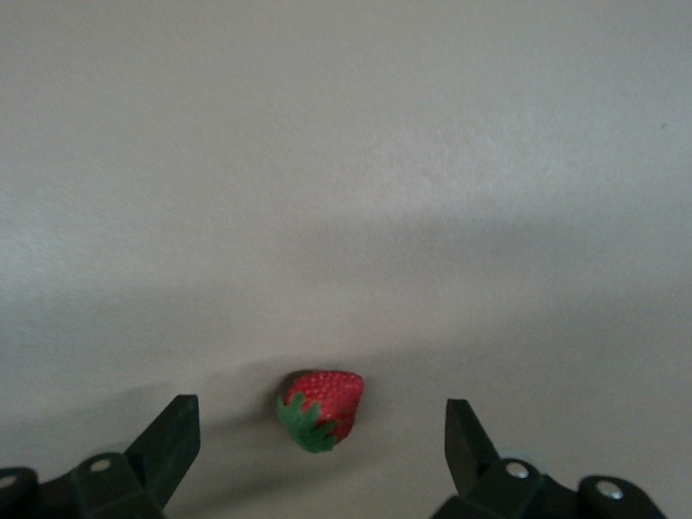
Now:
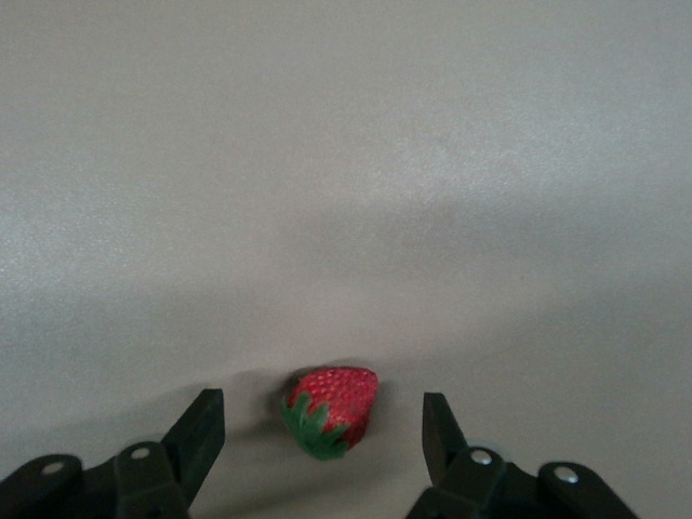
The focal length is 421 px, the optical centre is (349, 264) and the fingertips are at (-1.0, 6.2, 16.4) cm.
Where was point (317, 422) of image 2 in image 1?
[310, 419]
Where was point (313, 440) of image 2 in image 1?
[306, 434]
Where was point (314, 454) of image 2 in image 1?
[306, 447]
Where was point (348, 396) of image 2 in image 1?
[337, 396]
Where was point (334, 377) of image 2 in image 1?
[325, 380]
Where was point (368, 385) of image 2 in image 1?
[355, 387]
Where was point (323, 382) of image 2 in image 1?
[316, 383]
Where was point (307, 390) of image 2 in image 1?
[301, 391]
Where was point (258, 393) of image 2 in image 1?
[252, 387]
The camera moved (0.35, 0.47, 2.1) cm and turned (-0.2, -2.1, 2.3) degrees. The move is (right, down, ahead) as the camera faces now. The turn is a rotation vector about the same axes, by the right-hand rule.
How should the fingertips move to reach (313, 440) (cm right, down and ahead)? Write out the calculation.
In image 1: (306, 434)
Lens distortion: small, but the point shifts too little to triangulate reliably
Estimated depth ≈ 14.8 cm
Right of the camera = (x − centre x) × depth ÷ focal length = (313 − 349) × 14.8 ÷ 421 = -1.3 cm
Down from the camera = (y − centre y) × depth ÷ focal length = (440 − 264) × 14.8 ÷ 421 = 6.2 cm
Offset = (right, down, depth) − fingertips = (-1.3, 6.2, 14.8) − (-1.0, 6.2, 16.4) = (-0.3, 0.0, -1.6) cm
Would the fingertips close on that exact spot? yes
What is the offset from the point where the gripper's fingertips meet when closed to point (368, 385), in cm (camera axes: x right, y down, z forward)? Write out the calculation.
In image 1: (355, 387)
Lens distortion: small
Without the rotation = (355, 387) rotated by (0.2, 2.1, -2.3) degrees = (375, 385)
Disparity in x = 375 − 368 = 7 px, too small to triangulate
Estimated depth ≈ 16.0 cm
Right of the camera = (x − centre x) × depth ÷ focal length = (368 − 349) × 16.0 ÷ 421 = 0.7 cm
Down from the camera = (y − centre y) × depth ÷ focal length = (385 − 264) × 16.0 ÷ 421 = 4.6 cm
Offset = (right, down, depth) − fingertips = (0.7, 4.6, 16.0) − (-1.0, 6.2, 16.4) = (1.7, -1.6, -0.4) cm
Would the fingertips close on that exact spot? maybe
